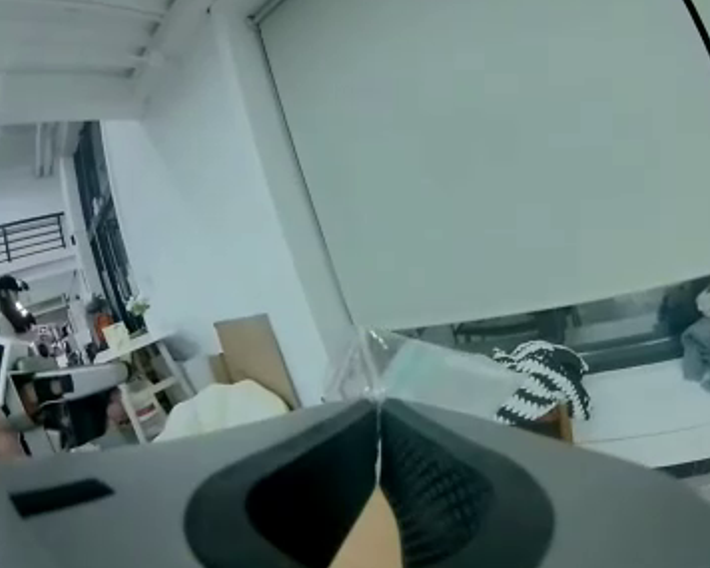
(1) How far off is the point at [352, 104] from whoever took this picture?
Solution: 119.7 cm
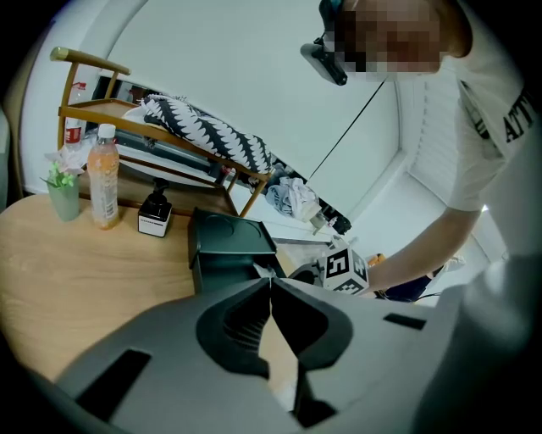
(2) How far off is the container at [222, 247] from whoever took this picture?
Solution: 29.7 cm
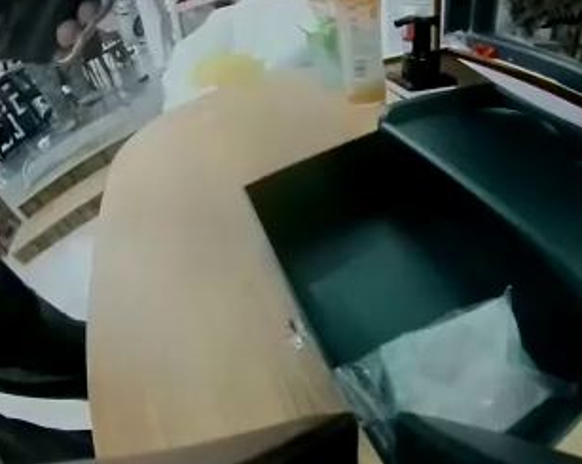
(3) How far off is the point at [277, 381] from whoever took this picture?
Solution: 18.2 cm
